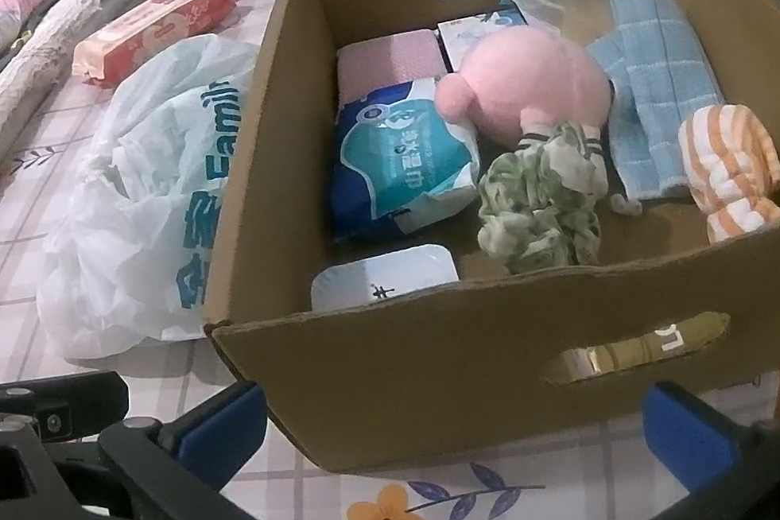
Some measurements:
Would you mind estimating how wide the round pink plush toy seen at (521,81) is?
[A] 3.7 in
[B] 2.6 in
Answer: [A]
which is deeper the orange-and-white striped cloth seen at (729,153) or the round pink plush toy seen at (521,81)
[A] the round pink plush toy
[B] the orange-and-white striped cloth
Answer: [A]
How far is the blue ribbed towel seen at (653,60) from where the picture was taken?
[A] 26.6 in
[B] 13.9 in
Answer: [B]
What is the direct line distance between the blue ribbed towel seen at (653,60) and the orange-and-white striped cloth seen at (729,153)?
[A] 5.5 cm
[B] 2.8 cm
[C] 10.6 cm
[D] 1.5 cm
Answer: [C]
